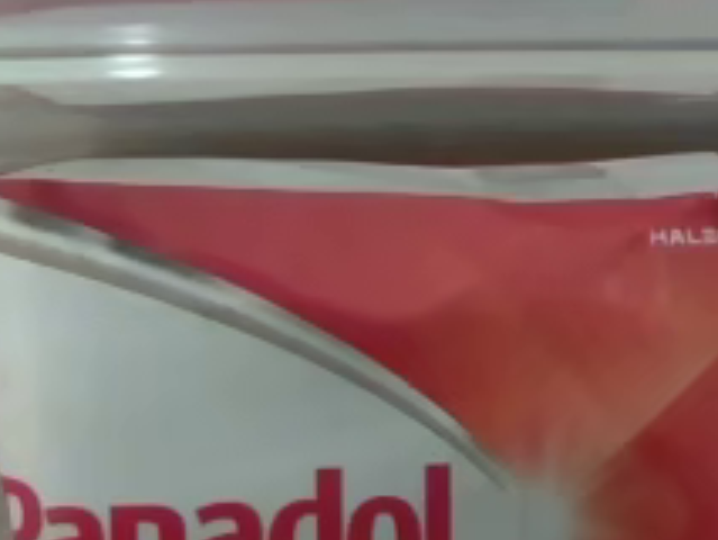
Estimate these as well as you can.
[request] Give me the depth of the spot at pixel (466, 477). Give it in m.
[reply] 0.085 m
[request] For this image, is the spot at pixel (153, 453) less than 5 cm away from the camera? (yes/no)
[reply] No
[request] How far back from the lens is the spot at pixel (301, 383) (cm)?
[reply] 8.4 cm
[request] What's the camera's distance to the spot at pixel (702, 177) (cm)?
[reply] 8.7 cm
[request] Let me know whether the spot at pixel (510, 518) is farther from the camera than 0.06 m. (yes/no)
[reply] Yes
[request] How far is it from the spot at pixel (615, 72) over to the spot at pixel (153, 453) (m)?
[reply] 0.068 m
